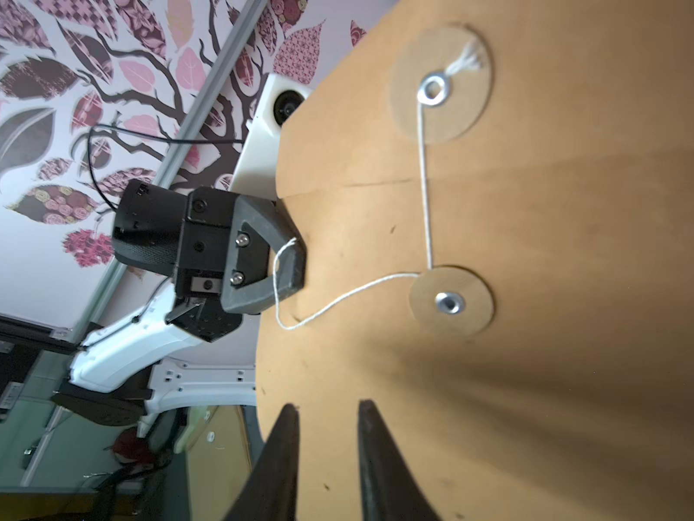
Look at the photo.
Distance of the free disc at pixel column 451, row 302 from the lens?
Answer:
3.1 in
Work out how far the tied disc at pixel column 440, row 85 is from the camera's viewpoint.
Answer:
2.7 in
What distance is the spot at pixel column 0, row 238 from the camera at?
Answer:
19.2 in
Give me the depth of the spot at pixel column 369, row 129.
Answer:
3.6 in
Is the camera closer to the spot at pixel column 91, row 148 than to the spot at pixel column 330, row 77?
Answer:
no
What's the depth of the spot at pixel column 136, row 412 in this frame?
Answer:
15.2 in
